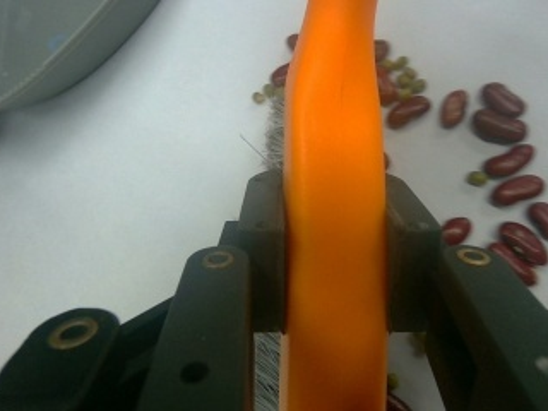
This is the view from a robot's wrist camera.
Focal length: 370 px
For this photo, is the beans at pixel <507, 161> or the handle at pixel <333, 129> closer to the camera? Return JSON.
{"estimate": "handle"}
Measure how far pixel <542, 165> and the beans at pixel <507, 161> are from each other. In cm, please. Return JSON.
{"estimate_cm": 1.0}
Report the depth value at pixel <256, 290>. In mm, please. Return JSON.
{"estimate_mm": 79}
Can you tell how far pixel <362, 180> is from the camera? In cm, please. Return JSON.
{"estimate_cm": 8.2}
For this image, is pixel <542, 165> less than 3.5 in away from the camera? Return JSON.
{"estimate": false}
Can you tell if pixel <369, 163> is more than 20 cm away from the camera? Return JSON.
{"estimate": false}
